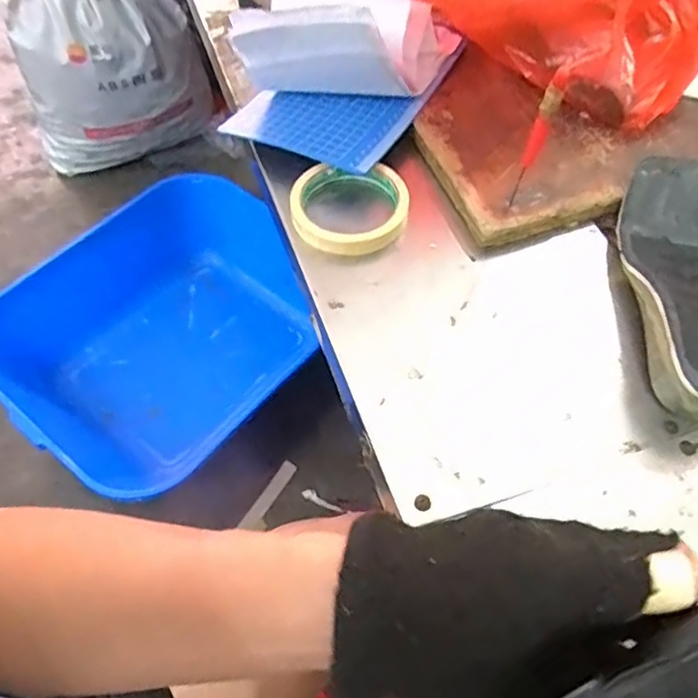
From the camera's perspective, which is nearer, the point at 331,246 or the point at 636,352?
the point at 636,352

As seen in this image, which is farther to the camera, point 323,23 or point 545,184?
point 545,184

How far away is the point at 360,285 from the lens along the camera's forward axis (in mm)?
475

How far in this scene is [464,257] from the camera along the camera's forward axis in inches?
19.13

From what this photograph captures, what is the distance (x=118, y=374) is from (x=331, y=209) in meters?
0.912

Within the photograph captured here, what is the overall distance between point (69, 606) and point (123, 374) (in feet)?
3.634

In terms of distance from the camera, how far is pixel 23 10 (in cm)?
123.8

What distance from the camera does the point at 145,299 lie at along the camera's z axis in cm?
134.2

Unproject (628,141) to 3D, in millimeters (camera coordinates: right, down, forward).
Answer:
(237, -175, 531)

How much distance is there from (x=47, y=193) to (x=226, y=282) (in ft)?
1.809

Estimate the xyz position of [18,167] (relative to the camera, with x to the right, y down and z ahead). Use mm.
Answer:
(-848, -466, 1607)

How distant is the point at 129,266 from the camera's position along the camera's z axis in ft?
4.282

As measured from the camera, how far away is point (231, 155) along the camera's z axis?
1667mm

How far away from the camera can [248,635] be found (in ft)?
0.762

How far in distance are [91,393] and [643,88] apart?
1155mm

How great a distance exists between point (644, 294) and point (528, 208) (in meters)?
0.108

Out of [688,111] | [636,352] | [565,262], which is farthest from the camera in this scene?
[688,111]

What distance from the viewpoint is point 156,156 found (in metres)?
1.590

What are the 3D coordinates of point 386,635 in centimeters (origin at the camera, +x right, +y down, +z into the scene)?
(1.2, 9.2, 20.1)

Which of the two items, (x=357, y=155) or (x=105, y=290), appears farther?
(x=105, y=290)

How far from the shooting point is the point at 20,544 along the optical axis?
27.4 centimetres

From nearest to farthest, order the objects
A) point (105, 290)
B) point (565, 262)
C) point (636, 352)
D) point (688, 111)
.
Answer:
point (636, 352)
point (565, 262)
point (688, 111)
point (105, 290)

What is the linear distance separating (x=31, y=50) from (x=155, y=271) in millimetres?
497
